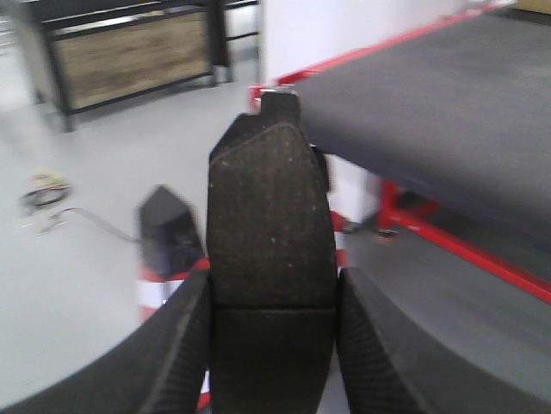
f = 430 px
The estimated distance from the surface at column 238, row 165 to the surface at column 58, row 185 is seven feet.
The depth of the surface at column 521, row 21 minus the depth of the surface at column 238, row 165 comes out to four feet.
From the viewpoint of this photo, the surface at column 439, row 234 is five feet away.
